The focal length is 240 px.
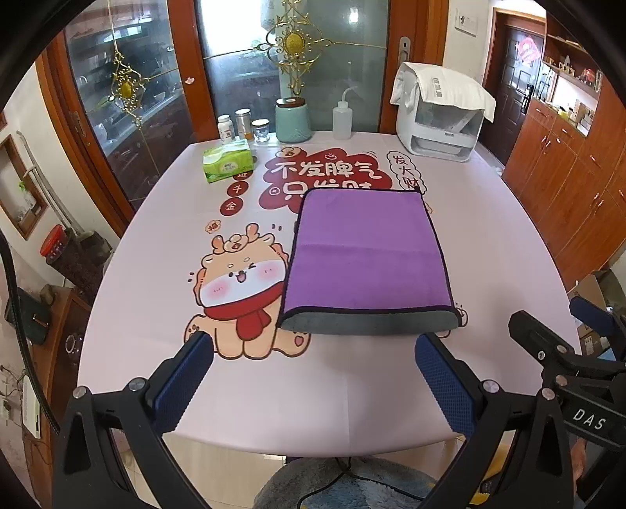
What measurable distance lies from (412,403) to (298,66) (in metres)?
0.903

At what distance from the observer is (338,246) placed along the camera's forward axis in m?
0.442

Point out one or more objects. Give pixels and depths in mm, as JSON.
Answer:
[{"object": "green tissue pack", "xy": [227, 160], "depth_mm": 553}, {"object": "plastic squeeze bottle", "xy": [342, 117], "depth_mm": 644}, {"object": "cartoon animal", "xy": [238, 289], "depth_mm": 399}, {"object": "pale green canister", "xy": [292, 119], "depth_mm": 624}, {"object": "tabletop", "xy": [352, 387], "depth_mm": 304}, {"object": "towel", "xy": [367, 255], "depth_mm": 430}]

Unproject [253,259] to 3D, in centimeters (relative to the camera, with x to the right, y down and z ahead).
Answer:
(-10.6, -1.2, 43.6)

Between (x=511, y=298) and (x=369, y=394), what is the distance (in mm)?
354

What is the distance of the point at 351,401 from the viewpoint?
0.960 ft

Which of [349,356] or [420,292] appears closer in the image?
[349,356]

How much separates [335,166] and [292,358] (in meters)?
0.496

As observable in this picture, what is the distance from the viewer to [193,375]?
3.40 inches

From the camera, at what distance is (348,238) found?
1.485 ft

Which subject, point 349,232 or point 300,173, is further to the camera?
point 300,173

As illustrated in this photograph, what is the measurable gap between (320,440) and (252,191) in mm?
529

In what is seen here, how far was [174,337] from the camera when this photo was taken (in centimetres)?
34.6

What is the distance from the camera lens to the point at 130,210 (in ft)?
3.506

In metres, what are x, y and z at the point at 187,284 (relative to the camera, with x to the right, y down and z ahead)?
(-0.231, 0.035, 0.407)

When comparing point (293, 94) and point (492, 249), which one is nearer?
point (492, 249)

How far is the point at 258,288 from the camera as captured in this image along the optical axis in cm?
40.0

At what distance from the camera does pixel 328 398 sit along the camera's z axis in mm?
296
